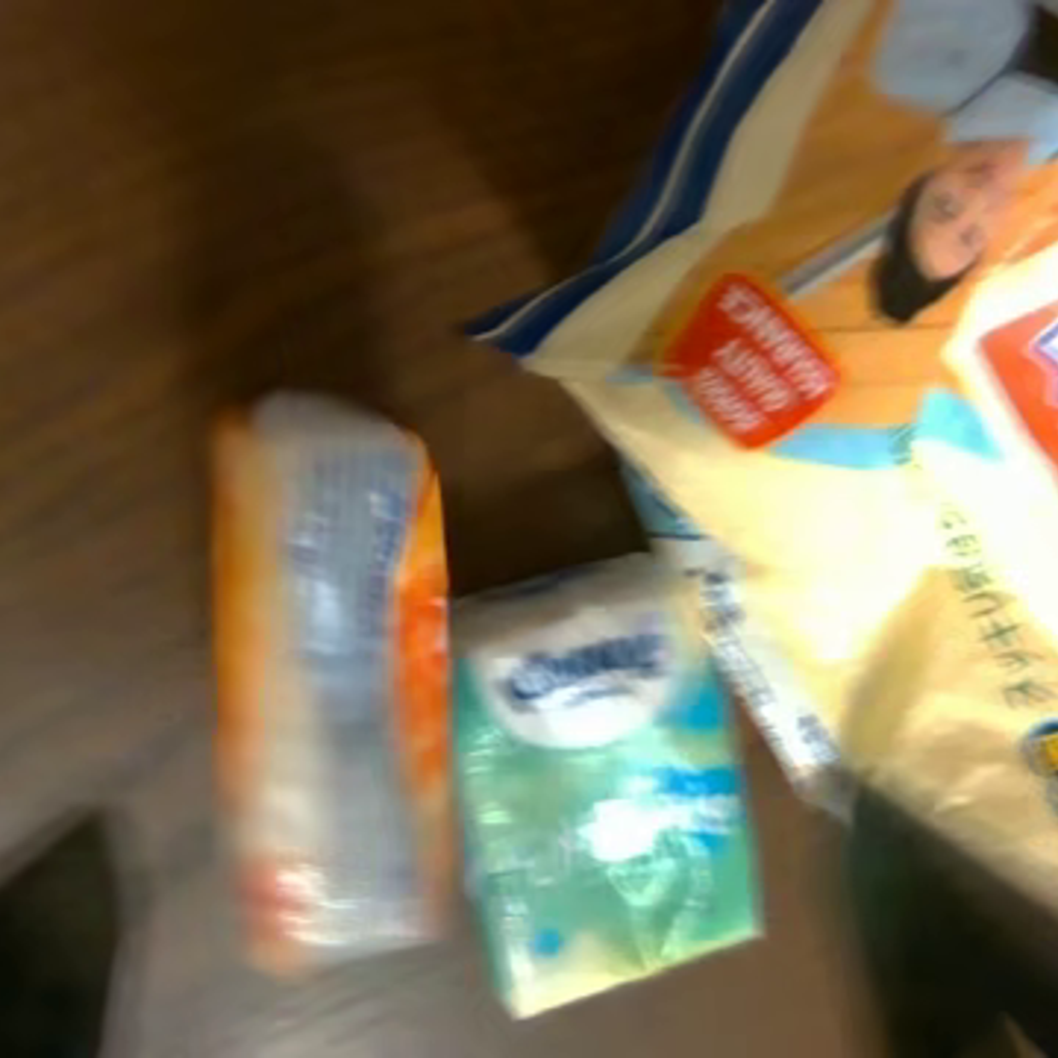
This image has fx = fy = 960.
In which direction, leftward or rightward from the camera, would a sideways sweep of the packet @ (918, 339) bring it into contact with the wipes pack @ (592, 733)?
leftward
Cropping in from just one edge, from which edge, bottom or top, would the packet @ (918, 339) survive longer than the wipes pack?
bottom
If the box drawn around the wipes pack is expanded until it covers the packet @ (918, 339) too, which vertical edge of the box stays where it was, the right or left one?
left
